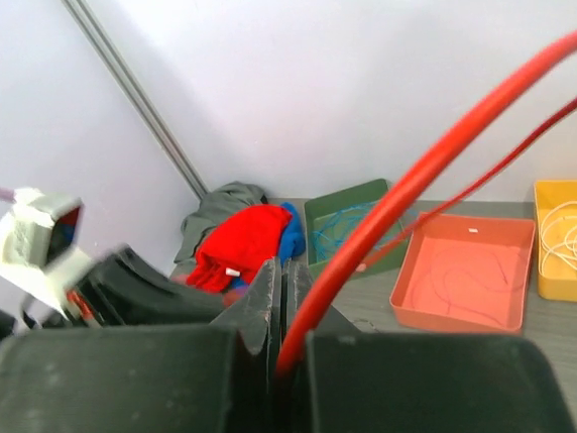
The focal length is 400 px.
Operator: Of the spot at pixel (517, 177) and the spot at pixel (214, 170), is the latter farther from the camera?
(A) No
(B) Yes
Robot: B
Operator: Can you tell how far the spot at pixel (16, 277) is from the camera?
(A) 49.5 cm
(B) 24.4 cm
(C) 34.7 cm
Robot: B
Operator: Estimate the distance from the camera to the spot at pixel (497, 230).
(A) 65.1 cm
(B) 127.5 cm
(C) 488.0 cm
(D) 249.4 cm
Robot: A
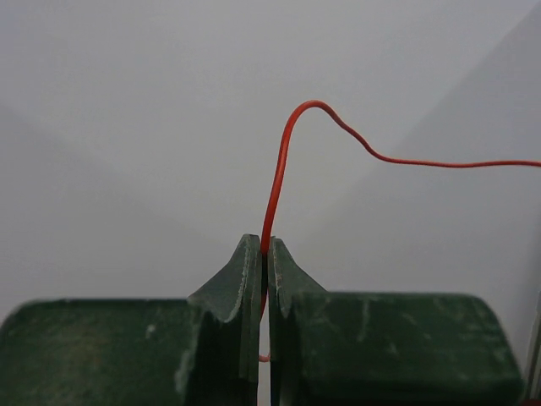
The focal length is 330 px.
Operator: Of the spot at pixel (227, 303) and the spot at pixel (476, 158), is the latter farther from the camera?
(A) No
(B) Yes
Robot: B
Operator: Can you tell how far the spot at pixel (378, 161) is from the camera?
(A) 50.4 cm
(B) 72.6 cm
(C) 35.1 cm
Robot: A
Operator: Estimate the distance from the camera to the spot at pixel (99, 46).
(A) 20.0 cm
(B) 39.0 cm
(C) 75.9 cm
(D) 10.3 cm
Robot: B
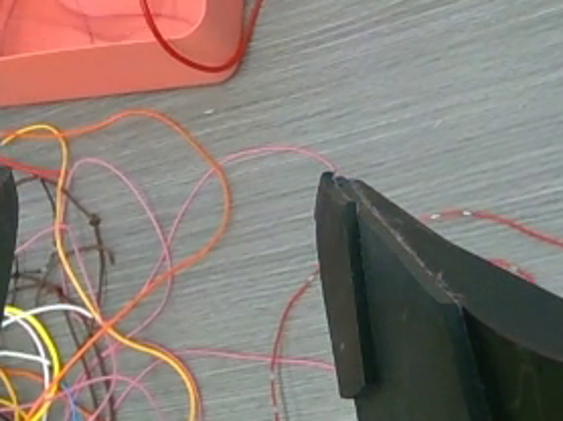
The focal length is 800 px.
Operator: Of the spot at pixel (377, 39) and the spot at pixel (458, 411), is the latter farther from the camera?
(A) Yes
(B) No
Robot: B
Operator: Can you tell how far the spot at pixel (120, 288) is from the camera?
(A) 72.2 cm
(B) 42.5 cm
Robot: B
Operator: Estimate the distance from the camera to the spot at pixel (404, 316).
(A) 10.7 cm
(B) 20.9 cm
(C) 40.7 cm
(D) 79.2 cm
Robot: A
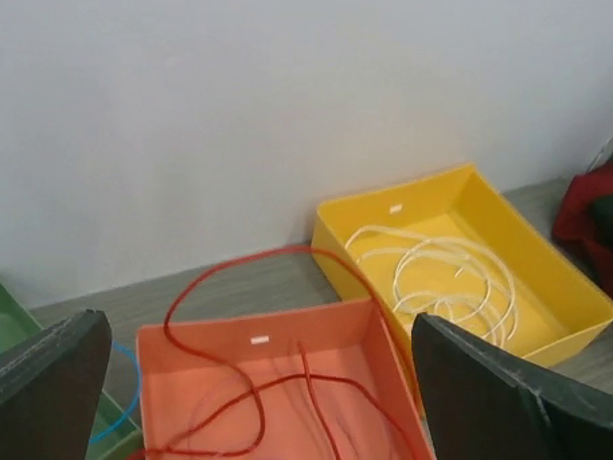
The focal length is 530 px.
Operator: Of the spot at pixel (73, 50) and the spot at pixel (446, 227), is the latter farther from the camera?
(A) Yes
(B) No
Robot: A
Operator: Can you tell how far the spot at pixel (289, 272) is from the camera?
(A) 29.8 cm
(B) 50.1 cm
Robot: B
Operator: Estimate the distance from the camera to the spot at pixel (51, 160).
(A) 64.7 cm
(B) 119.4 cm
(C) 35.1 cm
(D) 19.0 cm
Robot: C
